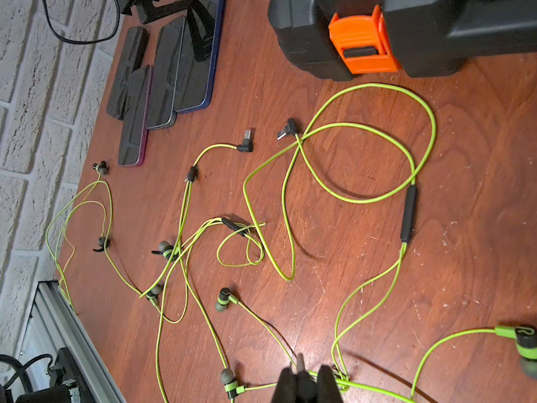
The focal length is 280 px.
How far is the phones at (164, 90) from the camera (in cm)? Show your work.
True size ≈ 14.3 cm
Opposite edges: (160, 128), (172, 21)
Size in pixels = sqrt((172 - 160)^2 + (128 - 21)^2) = 108 px
Depth = focal length * true size / size in pixels = 280 * 14.3 / 108 = 37.1 cm
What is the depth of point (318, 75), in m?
0.226
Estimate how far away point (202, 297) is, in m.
0.294
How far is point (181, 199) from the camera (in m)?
0.338
